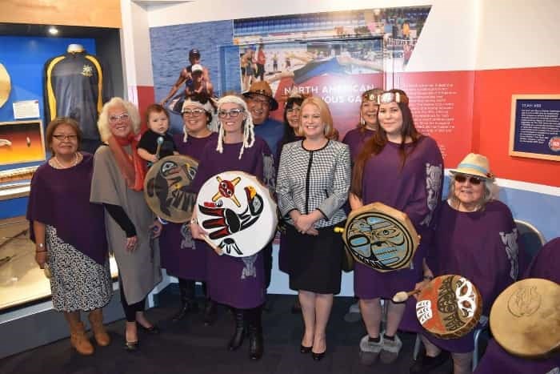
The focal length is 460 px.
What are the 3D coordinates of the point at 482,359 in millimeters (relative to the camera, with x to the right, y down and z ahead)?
(915, 776, 2082)

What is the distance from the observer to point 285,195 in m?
2.84

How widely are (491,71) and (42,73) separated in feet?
11.4

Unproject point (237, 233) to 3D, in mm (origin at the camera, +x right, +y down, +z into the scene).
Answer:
(-255, 276, 2744)

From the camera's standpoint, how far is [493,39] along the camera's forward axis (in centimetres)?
319

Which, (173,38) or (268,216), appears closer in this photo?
(268,216)

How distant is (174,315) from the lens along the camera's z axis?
12.6 feet

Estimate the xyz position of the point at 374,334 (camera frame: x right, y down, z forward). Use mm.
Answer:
(623, 968, 3033)

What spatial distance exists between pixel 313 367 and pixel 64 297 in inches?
69.3

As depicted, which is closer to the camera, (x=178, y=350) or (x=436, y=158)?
(x=436, y=158)

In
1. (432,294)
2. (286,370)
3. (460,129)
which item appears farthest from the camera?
(460,129)

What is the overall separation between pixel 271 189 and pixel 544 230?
5.58 ft

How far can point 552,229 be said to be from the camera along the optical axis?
2.77 m

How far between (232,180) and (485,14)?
2180 millimetres

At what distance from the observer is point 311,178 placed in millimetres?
2752

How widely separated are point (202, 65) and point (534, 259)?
10.1 feet

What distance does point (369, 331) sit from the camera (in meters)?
3.03

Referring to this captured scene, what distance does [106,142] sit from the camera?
3.11 meters

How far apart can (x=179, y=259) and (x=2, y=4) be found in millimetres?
2157

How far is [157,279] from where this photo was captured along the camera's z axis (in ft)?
11.2

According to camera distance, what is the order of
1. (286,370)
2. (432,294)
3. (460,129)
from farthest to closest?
(460,129) → (286,370) → (432,294)

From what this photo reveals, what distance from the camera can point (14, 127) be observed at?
3.64 m

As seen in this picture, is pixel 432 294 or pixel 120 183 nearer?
pixel 432 294
